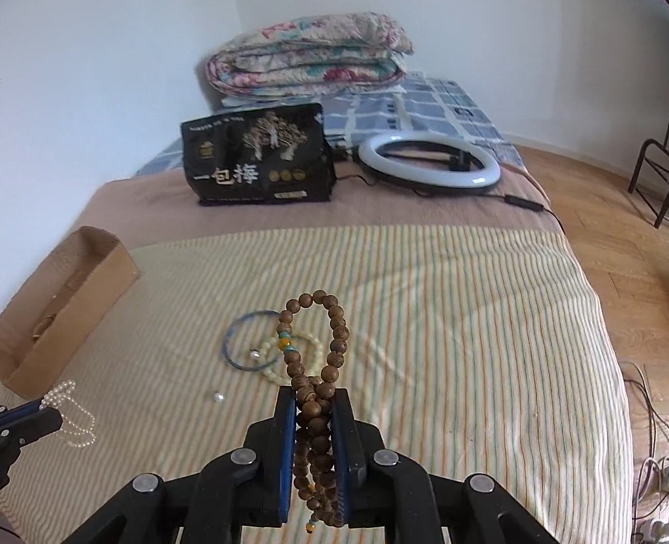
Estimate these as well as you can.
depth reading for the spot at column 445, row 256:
358 mm
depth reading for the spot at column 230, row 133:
431 mm
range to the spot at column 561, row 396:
225 mm
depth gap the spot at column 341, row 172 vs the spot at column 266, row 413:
289 mm
